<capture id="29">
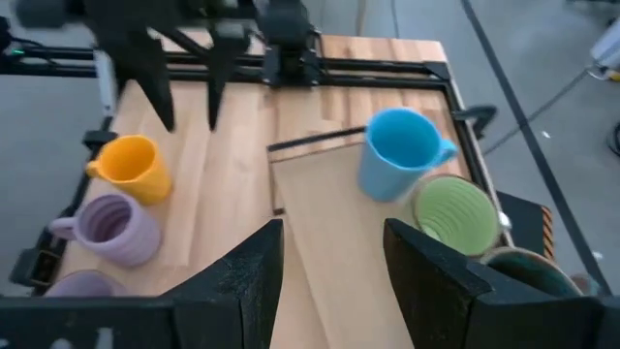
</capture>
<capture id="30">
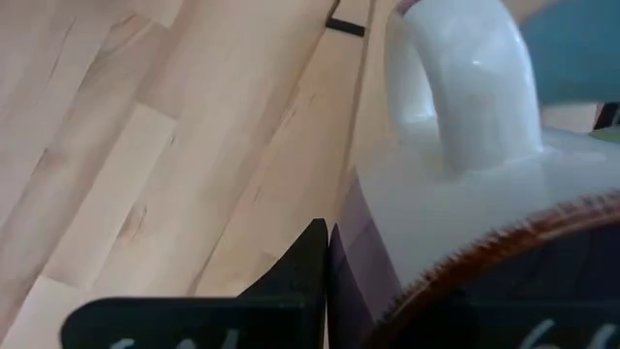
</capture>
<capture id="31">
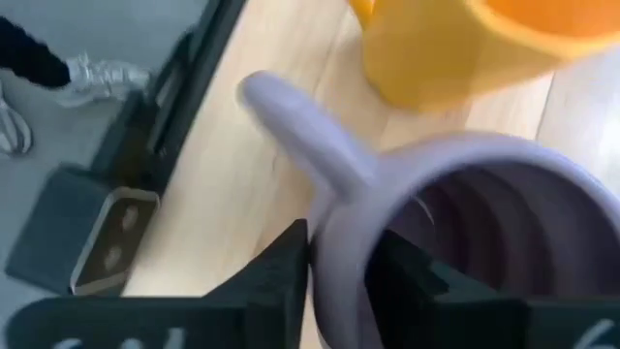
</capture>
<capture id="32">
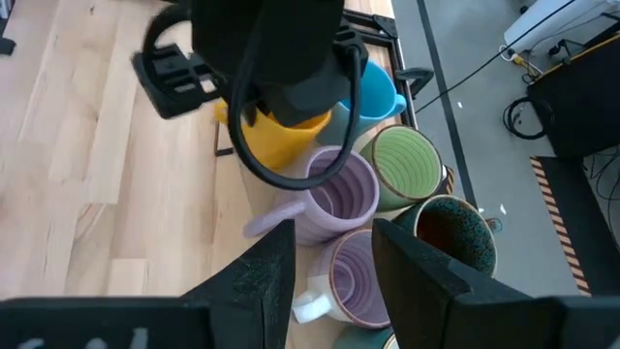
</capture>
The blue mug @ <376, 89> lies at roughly 39.8 centimeters from the camera.
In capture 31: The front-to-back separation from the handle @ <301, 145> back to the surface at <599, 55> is 12.3 centimeters.
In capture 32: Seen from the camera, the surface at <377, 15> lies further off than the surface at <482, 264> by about 44.8 centimeters.
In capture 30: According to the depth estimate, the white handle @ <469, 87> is 6.2 centimeters from the camera.
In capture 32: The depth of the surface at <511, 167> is 197.2 centimeters.
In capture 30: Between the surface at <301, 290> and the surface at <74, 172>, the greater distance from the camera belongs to the surface at <74, 172>.
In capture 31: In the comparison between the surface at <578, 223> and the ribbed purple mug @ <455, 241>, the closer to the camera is the surface at <578, 223>.
